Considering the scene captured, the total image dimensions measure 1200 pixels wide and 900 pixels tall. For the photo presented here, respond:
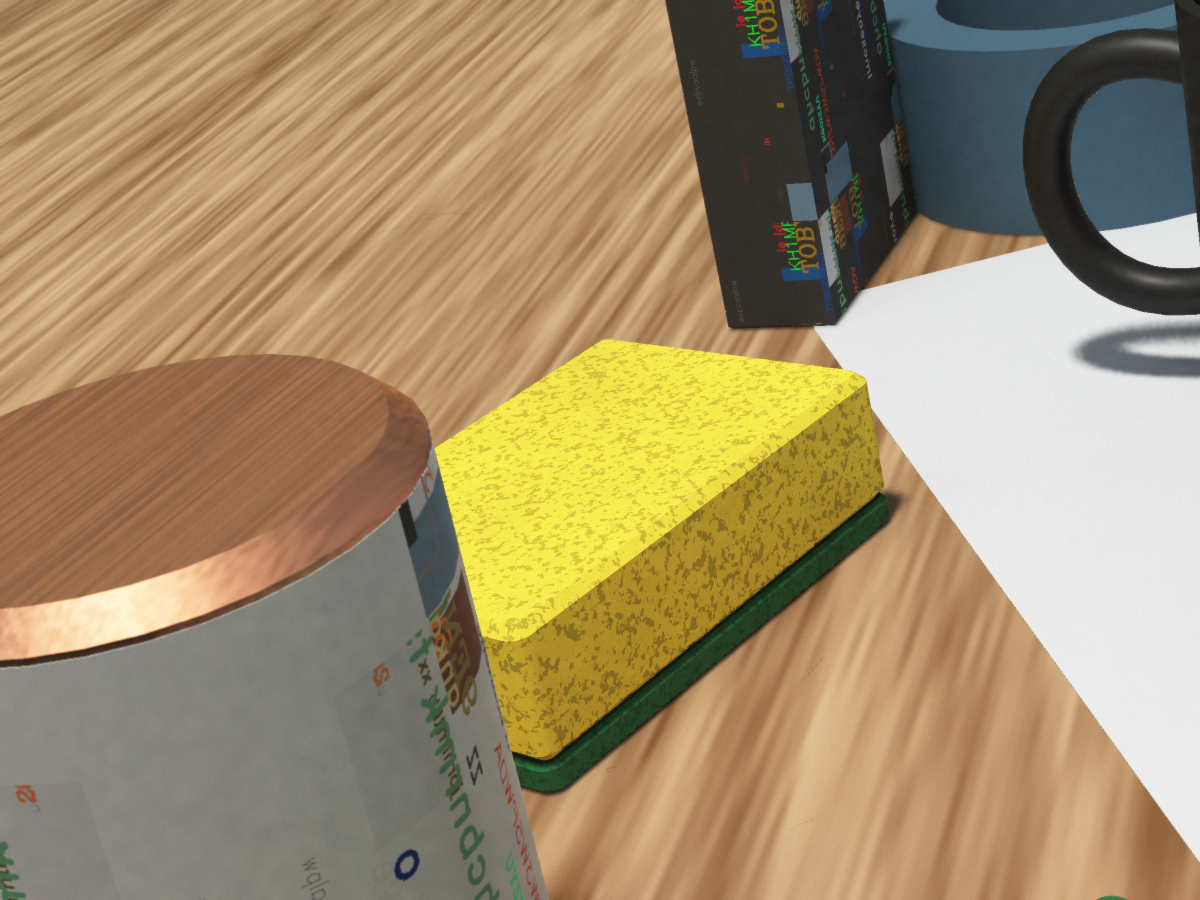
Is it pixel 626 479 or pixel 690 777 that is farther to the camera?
pixel 626 479

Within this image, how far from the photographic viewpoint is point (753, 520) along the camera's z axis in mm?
438

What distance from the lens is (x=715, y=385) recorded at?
46.8 cm

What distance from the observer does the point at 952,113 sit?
59.5 cm

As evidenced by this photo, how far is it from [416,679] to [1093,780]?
0.146 meters

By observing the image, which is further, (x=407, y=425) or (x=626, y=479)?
(x=626, y=479)

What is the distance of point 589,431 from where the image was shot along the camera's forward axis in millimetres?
461

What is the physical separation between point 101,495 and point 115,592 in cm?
2.7

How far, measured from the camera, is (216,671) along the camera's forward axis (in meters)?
0.257

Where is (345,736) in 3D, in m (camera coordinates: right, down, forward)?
(-0.029, 0.032, 0.268)

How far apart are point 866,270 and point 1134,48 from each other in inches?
5.10

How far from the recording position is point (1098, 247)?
495 millimetres

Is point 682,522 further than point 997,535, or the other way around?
point 997,535

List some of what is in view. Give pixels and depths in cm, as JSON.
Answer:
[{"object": "sponge", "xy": [648, 529], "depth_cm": 41.8}]

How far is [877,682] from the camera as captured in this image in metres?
0.419

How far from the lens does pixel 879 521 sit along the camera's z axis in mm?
470

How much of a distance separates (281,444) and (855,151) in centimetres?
32.4

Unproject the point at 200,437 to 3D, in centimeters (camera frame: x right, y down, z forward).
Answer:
(-4.8, -0.2, 28.9)
